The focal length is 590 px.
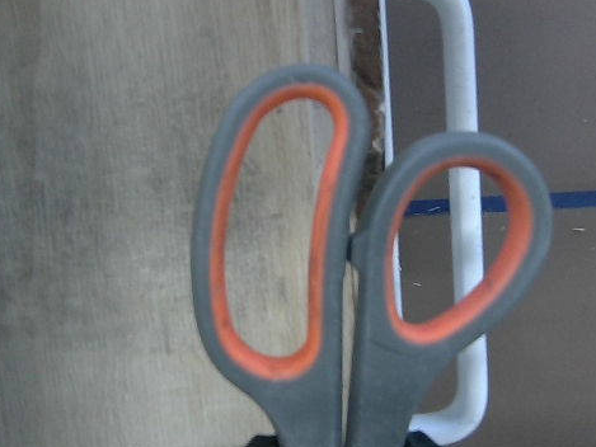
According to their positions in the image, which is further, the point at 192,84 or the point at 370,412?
the point at 192,84

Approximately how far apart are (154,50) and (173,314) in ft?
0.35

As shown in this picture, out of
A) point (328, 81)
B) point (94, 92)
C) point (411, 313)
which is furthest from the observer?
point (411, 313)

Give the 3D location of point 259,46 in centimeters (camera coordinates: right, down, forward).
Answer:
(-1.5, -7.0, 23.4)

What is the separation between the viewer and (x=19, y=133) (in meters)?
0.23

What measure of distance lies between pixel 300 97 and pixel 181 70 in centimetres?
11.2

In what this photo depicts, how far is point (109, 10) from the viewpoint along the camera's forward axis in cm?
23.3

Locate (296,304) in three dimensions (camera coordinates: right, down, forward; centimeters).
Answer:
(-0.1, 3.3, 24.1)

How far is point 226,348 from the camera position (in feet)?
0.44

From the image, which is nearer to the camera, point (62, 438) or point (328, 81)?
point (328, 81)

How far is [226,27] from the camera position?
0.23 metres

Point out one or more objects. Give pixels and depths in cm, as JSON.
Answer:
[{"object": "scissors", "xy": [366, 264], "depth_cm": 13.1}, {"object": "pale drawer floor", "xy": [75, 188], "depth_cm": 23.7}, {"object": "white bar handle", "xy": [461, 86], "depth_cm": 22.6}]

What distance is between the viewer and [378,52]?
0.568 feet

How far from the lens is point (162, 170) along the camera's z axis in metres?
0.24

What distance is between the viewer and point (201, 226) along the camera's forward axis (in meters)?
0.14

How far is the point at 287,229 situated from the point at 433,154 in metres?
0.11

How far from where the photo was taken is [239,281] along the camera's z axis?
241mm

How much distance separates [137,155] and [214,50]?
52 millimetres
